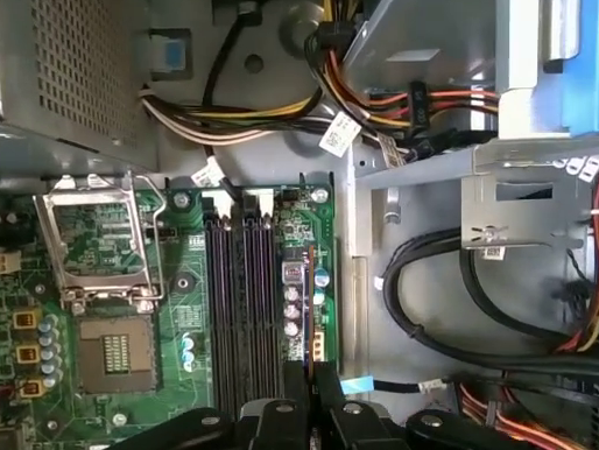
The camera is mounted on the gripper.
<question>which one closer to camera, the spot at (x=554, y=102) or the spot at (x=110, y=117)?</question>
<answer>the spot at (x=554, y=102)</answer>
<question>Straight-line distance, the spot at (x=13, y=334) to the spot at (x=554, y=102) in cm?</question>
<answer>25.5 cm</answer>
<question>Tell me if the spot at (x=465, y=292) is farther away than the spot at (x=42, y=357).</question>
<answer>yes</answer>
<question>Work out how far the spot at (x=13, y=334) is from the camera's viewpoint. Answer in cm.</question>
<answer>23.0 cm</answer>
